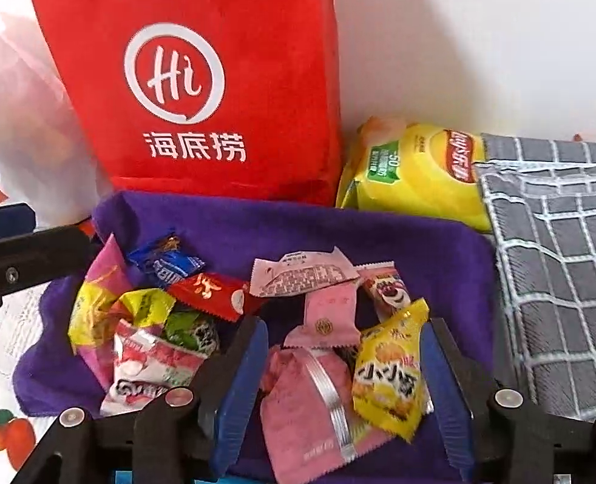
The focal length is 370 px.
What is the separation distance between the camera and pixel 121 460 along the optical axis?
0.069 meters

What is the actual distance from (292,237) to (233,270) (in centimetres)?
5.7

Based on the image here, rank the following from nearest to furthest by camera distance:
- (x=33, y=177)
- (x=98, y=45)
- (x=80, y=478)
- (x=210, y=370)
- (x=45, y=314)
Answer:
(x=80, y=478) < (x=210, y=370) < (x=98, y=45) < (x=45, y=314) < (x=33, y=177)

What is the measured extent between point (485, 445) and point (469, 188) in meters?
0.279

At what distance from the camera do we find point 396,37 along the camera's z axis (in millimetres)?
301

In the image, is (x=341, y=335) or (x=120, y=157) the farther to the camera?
(x=120, y=157)

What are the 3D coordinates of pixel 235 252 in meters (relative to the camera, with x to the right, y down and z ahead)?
(-0.055, 0.009, 0.324)

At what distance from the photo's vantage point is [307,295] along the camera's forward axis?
0.873ft

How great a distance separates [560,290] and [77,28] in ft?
1.344

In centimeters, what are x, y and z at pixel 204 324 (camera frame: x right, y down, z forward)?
(-6.4, 5.6, 24.6)

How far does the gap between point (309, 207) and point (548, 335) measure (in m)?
0.206

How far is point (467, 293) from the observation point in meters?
0.246

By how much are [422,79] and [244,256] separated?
23.9 cm

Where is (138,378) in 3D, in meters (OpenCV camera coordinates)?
(-0.104, 0.087, 0.215)

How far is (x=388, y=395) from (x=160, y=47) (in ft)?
0.864

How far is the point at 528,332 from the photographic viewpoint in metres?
0.200

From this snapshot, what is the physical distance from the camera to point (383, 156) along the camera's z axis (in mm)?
315

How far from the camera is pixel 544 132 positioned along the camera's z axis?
0.340 meters

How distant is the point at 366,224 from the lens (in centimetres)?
29.9

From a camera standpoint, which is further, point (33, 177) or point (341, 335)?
point (33, 177)

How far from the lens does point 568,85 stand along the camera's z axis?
0.954 feet

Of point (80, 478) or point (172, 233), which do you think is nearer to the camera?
point (80, 478)

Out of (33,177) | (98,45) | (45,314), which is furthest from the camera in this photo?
(33,177)
